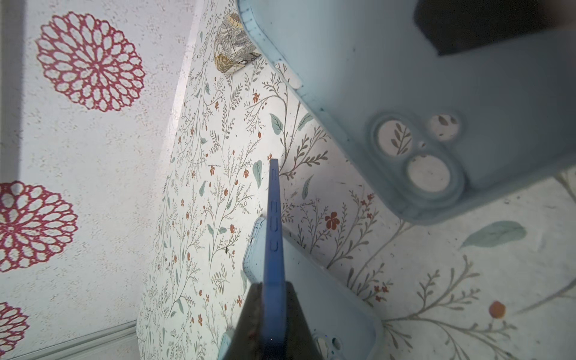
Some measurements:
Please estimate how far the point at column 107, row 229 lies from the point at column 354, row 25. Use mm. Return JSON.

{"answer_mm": 684}

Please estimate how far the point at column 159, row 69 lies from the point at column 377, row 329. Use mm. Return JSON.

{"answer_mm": 594}

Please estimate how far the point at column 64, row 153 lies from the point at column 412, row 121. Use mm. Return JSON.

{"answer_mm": 629}

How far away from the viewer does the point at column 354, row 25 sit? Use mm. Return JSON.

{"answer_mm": 168}

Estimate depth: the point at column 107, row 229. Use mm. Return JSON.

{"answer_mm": 545}

